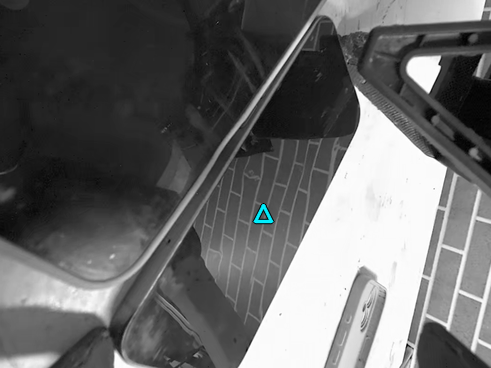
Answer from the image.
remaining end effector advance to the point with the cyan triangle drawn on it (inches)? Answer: Roughly 2.0 inches
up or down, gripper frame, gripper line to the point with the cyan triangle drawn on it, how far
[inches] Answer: Up by 0.2 inches
